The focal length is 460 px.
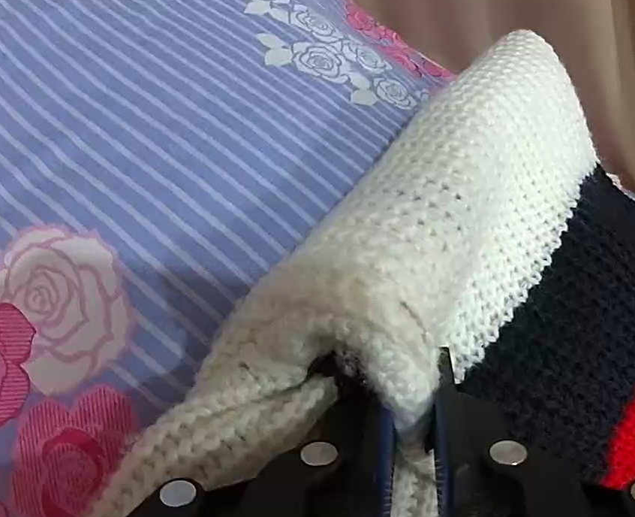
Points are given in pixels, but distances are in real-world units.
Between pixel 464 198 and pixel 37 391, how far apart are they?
4.75 inches

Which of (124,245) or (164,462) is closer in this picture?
(164,462)

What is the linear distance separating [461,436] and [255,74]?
0.448 ft

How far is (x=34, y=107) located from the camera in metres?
0.121

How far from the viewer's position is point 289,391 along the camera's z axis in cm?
9.8

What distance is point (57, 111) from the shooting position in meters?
0.123

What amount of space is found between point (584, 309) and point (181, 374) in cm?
11.9

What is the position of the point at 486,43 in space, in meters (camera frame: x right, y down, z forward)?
(0.103, -0.139, 0.258)

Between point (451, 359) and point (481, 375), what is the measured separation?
18 millimetres

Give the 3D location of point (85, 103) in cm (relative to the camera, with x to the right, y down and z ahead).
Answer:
(-7.6, -4.7, 12.8)

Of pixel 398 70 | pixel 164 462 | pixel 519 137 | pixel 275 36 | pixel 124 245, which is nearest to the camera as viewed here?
pixel 164 462

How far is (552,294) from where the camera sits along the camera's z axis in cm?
12.9

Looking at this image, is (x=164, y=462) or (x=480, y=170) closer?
(x=164, y=462)

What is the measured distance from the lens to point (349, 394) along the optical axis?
9.8cm

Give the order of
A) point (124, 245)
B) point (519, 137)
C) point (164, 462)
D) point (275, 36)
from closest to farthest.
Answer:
point (164, 462), point (124, 245), point (519, 137), point (275, 36)

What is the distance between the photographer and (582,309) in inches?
4.98

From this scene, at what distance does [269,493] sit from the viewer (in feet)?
0.227

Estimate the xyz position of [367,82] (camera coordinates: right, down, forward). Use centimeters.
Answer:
(1.9, -7.4, 18.3)

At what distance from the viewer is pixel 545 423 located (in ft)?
0.369

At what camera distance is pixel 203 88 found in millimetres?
146

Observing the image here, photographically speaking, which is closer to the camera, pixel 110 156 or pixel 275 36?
pixel 110 156

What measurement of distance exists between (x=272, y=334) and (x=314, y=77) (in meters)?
0.112
